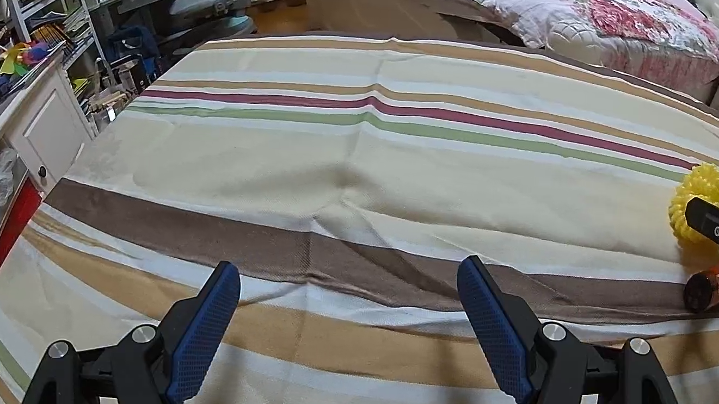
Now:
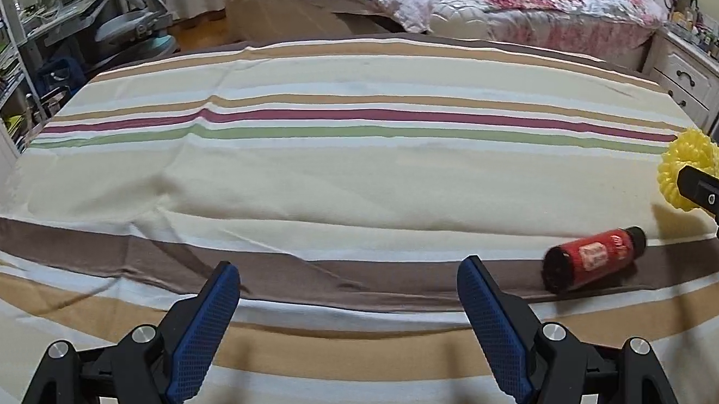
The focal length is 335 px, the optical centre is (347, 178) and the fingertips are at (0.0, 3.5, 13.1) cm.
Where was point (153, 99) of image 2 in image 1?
[296, 77]
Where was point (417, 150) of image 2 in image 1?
[589, 174]
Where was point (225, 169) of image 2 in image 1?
[416, 168]
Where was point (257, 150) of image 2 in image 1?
[445, 152]
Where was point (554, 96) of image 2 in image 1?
[674, 134]
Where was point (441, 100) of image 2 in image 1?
[595, 126]
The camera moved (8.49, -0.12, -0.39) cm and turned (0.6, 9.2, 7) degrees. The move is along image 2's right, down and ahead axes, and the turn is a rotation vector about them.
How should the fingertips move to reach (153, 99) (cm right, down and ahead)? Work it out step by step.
Same point in image 1: (296, 77)
Lens distortion: too large to triangulate
Depth by eye: about 27.1 cm
Right of the camera: about -18.3 cm
Down from the camera: about -7.4 cm
Offset = (right, down, depth) - fingertips = (-18.3, -7.4, 27.1) - (0.0, 3.5, 13.1) = (-18.3, -10.9, 14.0) cm
Would closing now pinch that exact spot? no
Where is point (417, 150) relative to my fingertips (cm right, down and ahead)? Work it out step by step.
Same point in image 1: (589, 174)
Lens distortion: too large to triangulate
Depth by eye: about 20.7 cm
Right of the camera = (x - centre x) * depth / focal length = (417 - 347) * 20.7 / 335 = 4.3 cm
Down from the camera = (y - centre y) * depth / focal length = (150 - 178) * 20.7 / 335 = -1.7 cm
Offset = (right, down, depth) - fingertips = (4.3, -1.7, 20.7) - (0.0, 3.5, 13.1) = (4.3, -5.2, 7.6) cm
Would closing now pinch that exact spot? no
